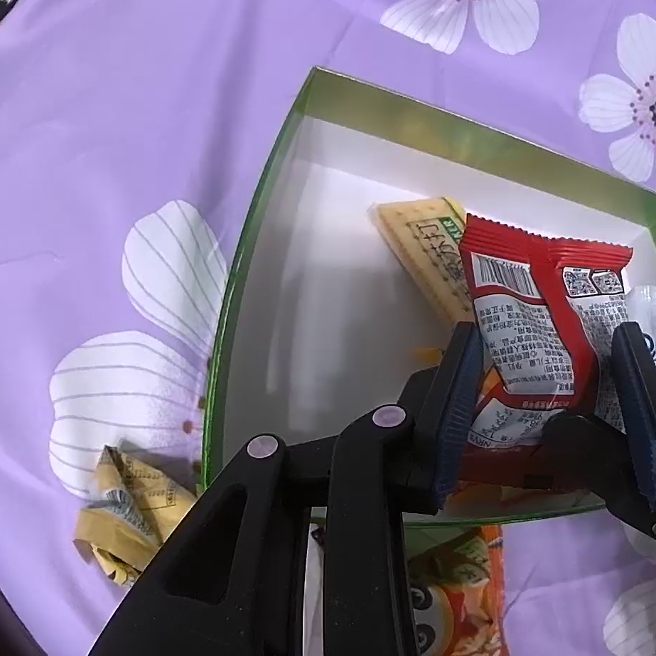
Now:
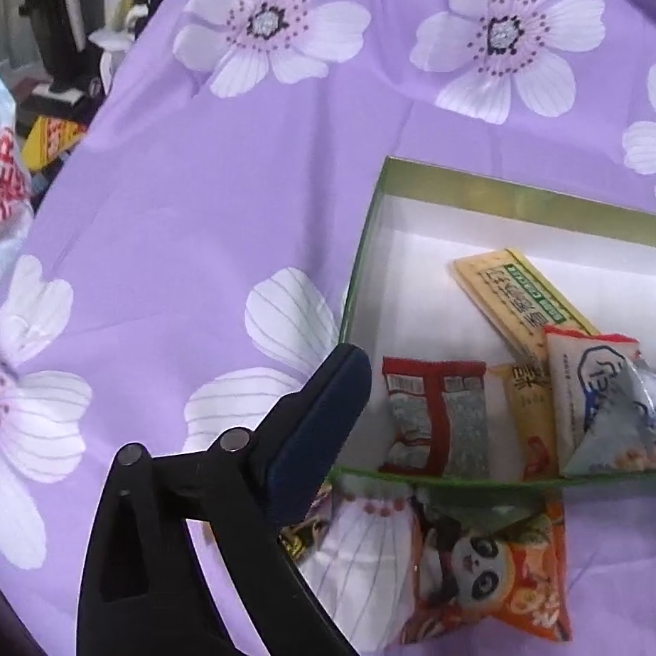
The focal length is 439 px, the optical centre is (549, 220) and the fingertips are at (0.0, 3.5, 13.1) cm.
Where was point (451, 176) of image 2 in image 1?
[387, 101]
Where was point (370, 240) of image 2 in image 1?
[277, 175]
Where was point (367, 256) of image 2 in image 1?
[270, 194]
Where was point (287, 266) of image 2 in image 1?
[176, 199]
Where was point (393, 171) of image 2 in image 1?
[318, 87]
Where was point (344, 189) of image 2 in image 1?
[256, 112]
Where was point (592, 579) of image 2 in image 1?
[529, 602]
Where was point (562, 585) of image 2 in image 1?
[501, 619]
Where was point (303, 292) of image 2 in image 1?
[192, 235]
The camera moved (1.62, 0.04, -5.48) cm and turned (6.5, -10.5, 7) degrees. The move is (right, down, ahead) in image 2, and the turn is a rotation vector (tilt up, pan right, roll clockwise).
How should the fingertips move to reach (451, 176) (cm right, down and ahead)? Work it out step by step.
In image 1: (387, 101)
Lens distortion: too large to triangulate
Depth ≈ 28.6 cm
Right of the camera = (x − centre x) × depth ÷ focal length = (451 − 549) × 28.6 ÷ 439 = -6.4 cm
Down from the camera = (y − centre y) × depth ÷ focal length = (176 − 220) × 28.6 ÷ 439 = -2.9 cm
From the fingertips = (right, down, depth) − fingertips = (-6.4, -2.9, 28.6) − (0.0, 3.5, 13.1) = (-6.4, -6.4, 15.5) cm
If I closed now, would that point be between the fingertips? no
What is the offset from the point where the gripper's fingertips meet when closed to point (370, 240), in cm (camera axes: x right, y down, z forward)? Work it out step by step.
In image 1: (277, 175)
Lens distortion: too large to triangulate
Depth ≈ 25.3 cm
Right of the camera ≈ -10.9 cm
Down from the camera ≈ 1.2 cm
From the fingertips = (right, down, depth) − fingertips = (-10.9, 1.2, 25.3) − (0.0, 3.5, 13.1) = (-10.9, -2.3, 12.2) cm
If I closed now, would that point be between the fingertips? no
